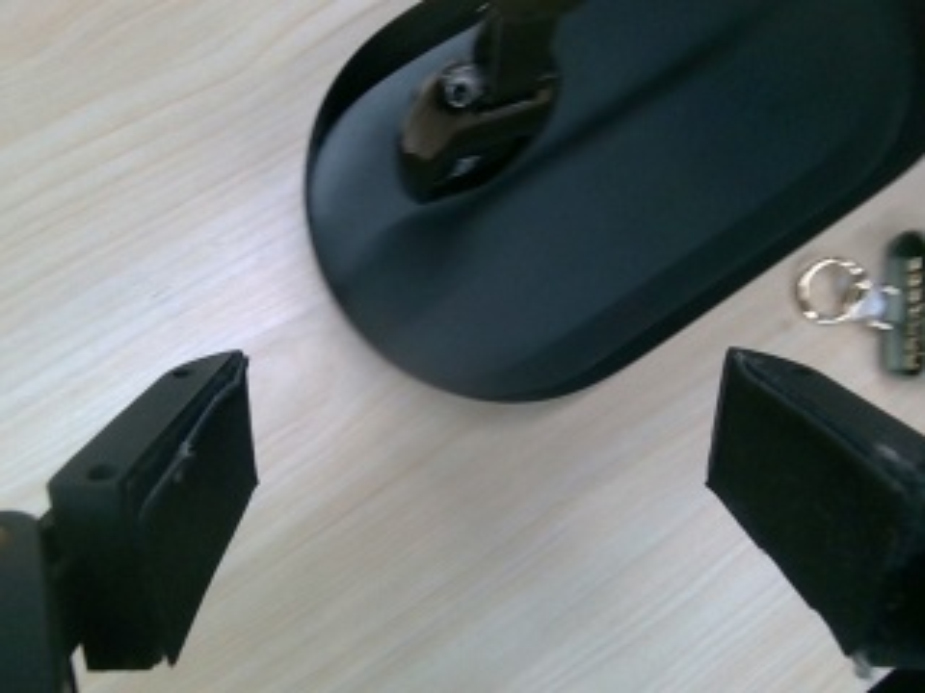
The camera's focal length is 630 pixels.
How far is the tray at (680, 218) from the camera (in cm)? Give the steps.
Physical size ≈ 22.9 cm
Edge pixels: (307, 200), (862, 200)
Size in the image = 862 - 307 = 555 px
Depth = focal length × physical size / size in the image = 630 × 22.9 / 555 = 26.0 cm
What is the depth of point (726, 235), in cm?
26.9
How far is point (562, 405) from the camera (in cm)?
25.8
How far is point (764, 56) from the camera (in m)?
0.275
